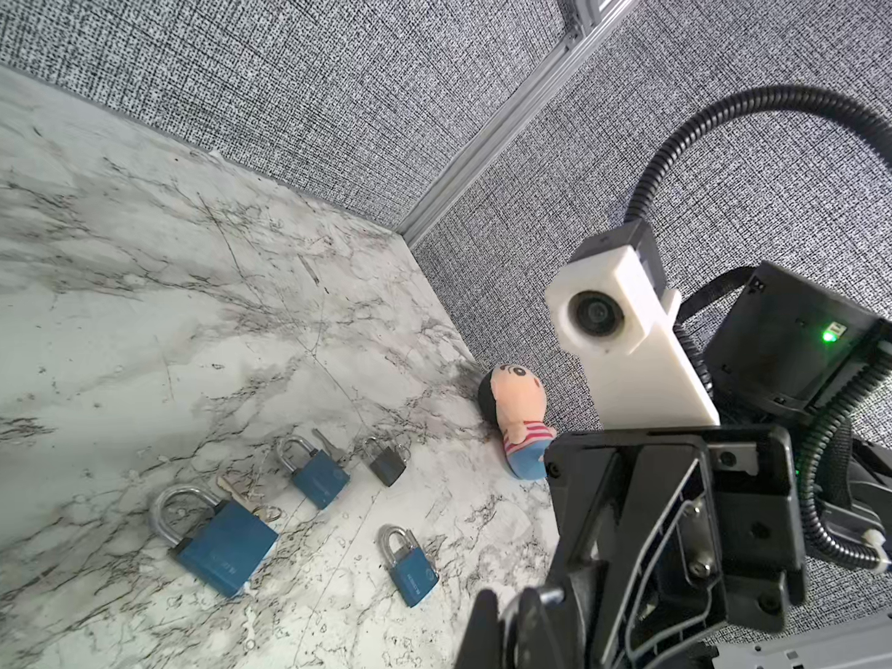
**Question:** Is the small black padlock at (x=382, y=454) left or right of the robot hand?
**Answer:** left

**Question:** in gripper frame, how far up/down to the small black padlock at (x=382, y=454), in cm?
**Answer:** The up/down offset of the small black padlock at (x=382, y=454) from the tool axis, in the gripper frame, is 16.2 cm down.

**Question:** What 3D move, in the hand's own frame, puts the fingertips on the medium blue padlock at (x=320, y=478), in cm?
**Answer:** Move 14.6 cm left, 13.0 cm down and 20.6 cm forward.

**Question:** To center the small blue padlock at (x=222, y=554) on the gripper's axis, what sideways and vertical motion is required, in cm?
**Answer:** Aligning the claw with the small blue padlock at (x=222, y=554) in the end effector's frame takes 16.9 cm left and 11.3 cm down.

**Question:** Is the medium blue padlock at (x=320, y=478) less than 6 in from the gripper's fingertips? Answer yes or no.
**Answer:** no

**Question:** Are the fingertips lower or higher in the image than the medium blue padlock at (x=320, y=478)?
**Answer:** The fingertips are lower in the image.

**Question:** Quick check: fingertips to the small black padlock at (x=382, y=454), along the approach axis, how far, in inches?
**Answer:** 10.9 in from the fingertips.

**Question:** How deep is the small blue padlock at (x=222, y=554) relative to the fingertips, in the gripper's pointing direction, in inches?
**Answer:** About 4.7 in, forward only.

